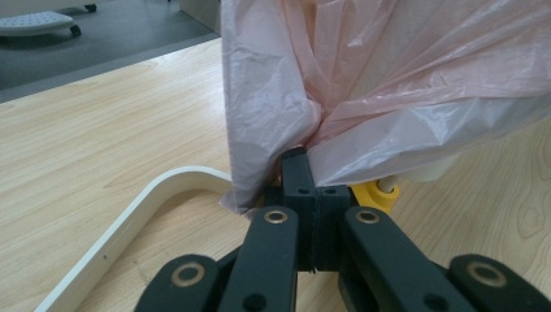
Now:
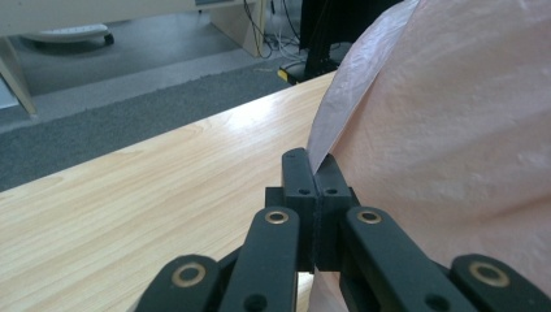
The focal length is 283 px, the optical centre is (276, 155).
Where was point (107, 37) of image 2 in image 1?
[73, 28]
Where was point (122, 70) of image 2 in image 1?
[92, 60]
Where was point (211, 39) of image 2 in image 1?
[182, 26]
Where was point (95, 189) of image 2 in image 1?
[48, 112]
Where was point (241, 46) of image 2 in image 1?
[212, 30]
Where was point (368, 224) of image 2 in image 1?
on the gripper
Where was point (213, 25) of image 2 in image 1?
[184, 12]
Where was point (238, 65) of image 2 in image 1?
hidden
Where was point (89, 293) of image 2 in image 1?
[42, 188]
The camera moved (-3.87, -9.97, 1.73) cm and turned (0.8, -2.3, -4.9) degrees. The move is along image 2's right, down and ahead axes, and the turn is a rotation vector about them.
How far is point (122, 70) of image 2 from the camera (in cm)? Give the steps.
Match in image 1: (92, 60)
Lens distortion: small
Without the rotation = (92, 60) rotated by (-0.8, 2.3, 4.9) degrees = (117, 52)
Shift in y = 52 − 70 = -18 px
Pixels from centre = 52 − 155 = -103 px
Depth = (focal length × move down − pixels from centre × move ahead) ÷ shift = (283 × (-9.97) − (-103) × 1.73) ÷ (-18) = (-2821.51 − (-178.19)) ÷ (-18) = -2643.32 ÷ (-18) = 146.9 cm
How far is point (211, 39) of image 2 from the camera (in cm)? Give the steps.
Match in image 1: (182, 26)
Lens distortion: small
Without the rotation = (182, 26) rotated by (-0.8, 2.3, 4.9) degrees = (206, 25)
Shift in y = 25 − 39 = -14 px
Pixels from centre = 25 − 155 = -130 px
Depth = (focal length × move down − pixels from centre × move ahead) ÷ shift = (283 × (-9.97) − (-130) × 1.73) ÷ (-14) = (-2821.51 − (-224.9)) ÷ (-14) = -2596.61 ÷ (-14) = 185.5 cm
